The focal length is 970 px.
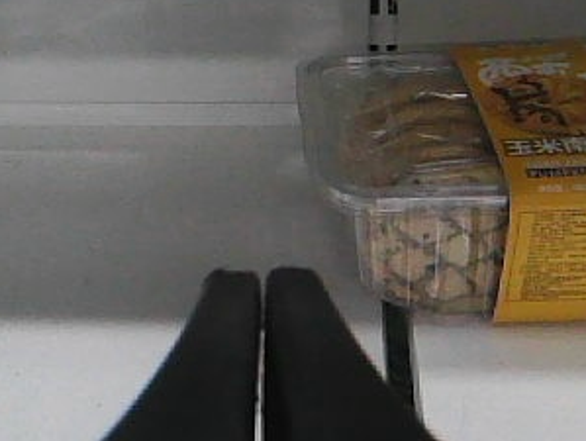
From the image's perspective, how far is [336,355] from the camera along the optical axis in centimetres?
9.6

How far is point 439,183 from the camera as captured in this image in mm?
427

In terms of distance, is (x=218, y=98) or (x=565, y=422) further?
(x=218, y=98)

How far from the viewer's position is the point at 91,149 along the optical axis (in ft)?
2.066

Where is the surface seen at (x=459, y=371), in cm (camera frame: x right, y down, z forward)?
(7.4, 6.7, 45.1)

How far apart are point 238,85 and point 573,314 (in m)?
0.273

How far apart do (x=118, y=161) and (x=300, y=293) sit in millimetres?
519

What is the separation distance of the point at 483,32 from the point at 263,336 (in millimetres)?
529

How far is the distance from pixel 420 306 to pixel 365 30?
210 mm

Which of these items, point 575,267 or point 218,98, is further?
point 218,98

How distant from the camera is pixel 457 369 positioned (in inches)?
17.79

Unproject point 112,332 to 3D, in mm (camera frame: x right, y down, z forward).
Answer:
(-89, 54, 483)

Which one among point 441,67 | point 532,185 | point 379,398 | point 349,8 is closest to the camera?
point 379,398

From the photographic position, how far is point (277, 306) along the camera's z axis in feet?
0.348

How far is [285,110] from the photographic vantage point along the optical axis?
64.0cm

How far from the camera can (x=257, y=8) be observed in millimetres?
602

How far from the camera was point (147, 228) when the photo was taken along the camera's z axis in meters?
0.555

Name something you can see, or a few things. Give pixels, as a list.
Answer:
- clear snack tray (555,171)
